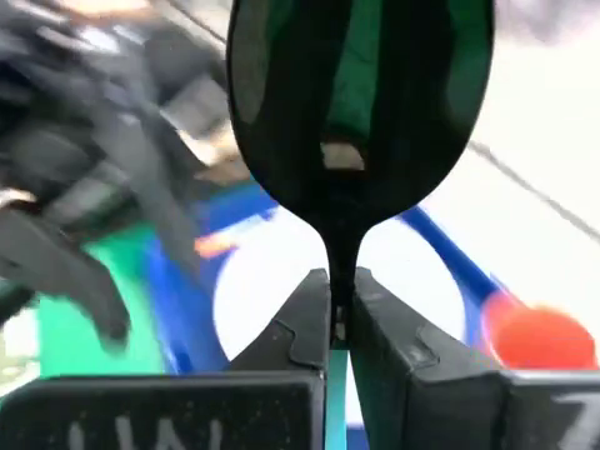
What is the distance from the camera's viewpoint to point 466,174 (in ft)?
1.94

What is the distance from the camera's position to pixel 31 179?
18.0 cm

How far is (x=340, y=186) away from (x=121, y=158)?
0.12 metres

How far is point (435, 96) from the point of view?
8.5cm

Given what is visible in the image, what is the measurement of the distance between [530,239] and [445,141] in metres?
0.48

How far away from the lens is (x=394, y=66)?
0.08 metres

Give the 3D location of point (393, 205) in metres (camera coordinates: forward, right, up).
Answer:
(0.093, 0.021, 0.004)

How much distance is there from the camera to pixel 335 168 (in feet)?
0.30

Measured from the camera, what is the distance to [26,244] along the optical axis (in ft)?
0.54

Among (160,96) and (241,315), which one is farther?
(241,315)

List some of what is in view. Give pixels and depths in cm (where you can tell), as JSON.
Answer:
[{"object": "spoon", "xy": [360, 101], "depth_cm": 8.6}, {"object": "light blue handle", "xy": [340, 383]}]

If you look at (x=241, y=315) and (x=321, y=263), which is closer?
(x=241, y=315)

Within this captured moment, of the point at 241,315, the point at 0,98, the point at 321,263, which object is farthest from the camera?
the point at 321,263

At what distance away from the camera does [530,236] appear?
500mm

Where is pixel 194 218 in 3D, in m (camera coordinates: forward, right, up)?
(0.177, -0.045, 0.003)

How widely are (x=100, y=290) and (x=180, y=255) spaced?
3.3cm

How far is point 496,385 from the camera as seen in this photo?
38 millimetres
